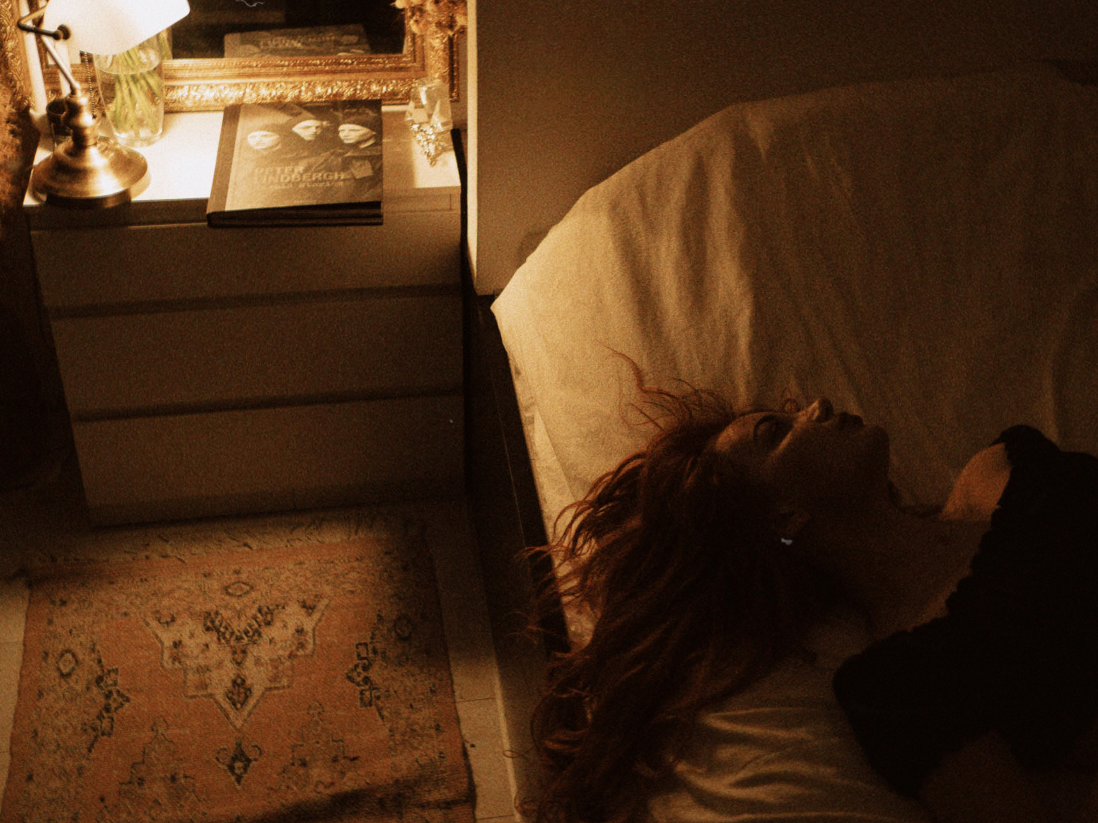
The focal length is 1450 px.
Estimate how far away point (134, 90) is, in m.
2.347
